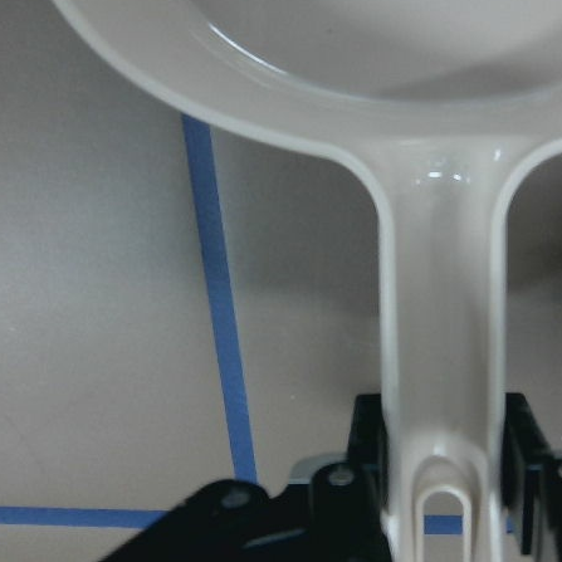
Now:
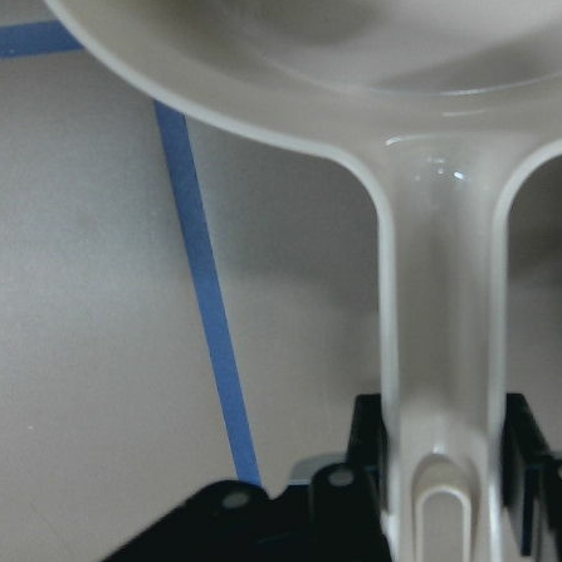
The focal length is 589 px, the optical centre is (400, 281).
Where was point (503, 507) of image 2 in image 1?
moved
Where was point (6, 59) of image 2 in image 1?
out of view
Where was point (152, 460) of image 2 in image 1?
[136, 377]
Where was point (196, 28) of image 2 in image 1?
out of view
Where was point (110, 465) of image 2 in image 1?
[91, 381]
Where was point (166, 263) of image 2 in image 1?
[165, 159]
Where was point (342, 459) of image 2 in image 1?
on the gripper
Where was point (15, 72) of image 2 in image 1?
out of view
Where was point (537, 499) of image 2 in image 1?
on the gripper
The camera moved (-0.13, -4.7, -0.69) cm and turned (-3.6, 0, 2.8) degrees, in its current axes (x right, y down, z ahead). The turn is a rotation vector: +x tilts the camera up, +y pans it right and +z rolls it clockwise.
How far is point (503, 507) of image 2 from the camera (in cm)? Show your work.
Match in image 1: it moved, so can't triangulate
Depth ≈ 14.8 cm
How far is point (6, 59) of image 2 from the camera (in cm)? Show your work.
Match in image 1: out of view, so can't triangulate
Depth ≈ 19.7 cm
